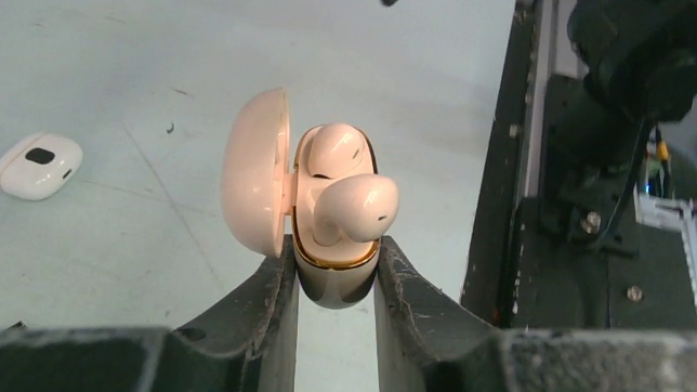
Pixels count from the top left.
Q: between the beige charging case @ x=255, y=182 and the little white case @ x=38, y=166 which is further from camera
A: the little white case
